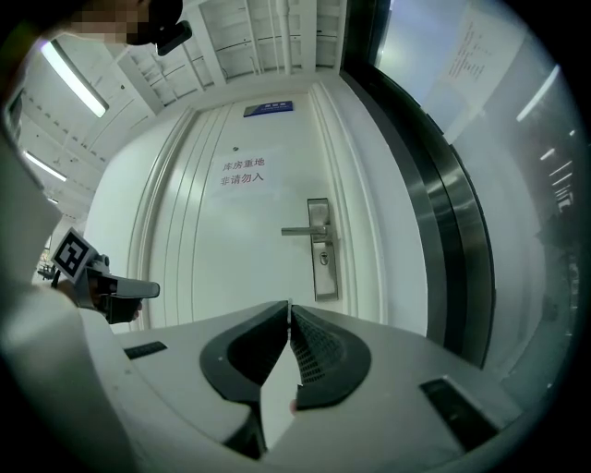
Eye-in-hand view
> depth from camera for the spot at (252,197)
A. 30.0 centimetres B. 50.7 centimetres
B
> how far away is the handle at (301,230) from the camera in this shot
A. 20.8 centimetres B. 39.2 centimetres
B
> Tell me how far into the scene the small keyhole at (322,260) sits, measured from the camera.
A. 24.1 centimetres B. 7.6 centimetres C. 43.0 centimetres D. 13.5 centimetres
C
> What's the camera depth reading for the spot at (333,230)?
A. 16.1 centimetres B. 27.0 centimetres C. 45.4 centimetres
C
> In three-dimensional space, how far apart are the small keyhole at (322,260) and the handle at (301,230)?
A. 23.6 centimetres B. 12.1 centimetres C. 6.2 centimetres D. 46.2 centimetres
B
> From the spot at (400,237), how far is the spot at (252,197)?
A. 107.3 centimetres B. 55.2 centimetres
B
